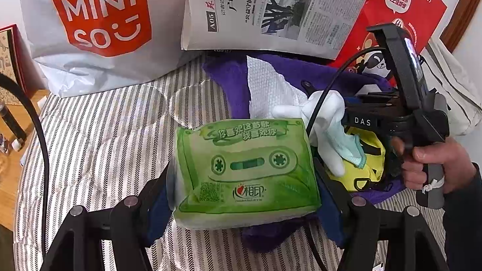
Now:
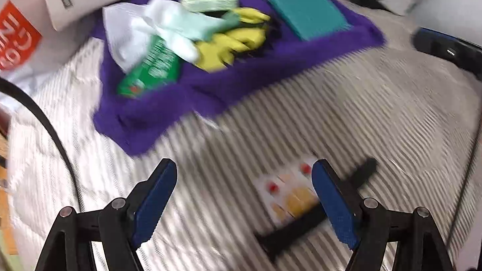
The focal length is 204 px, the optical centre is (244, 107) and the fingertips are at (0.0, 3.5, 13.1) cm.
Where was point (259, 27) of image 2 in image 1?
[381, 156]
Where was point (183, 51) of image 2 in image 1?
[338, 167]
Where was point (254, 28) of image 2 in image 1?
[378, 157]
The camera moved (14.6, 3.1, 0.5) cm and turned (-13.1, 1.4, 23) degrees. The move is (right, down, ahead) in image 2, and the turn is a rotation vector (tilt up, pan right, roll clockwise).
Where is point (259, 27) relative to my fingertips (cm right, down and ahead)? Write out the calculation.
Same point in image 1: (381, 156)
Lens distortion: too large to triangulate
Depth by eye ≈ 21.0 cm
Right of the camera ≈ 1.6 cm
Down from the camera ≈ -8.7 cm
From the fingertips = (right, down, depth) - fingertips = (1.6, -8.7, 21.0) - (0.0, 3.5, 13.1) = (1.6, -12.2, 7.9) cm
Between the fingers? no
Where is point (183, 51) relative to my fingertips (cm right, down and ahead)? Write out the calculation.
Same point in image 1: (338, 167)
Lens distortion: too large to triangulate
Depth by eye ≈ 18.8 cm
Right of the camera ≈ -6.0 cm
Down from the camera ≈ -5.5 cm
From the fingertips = (right, down, depth) - fingertips = (-6.0, -5.5, 18.8) - (0.0, 3.5, 13.1) = (-6.0, -9.0, 5.7) cm
Between the fingers? no
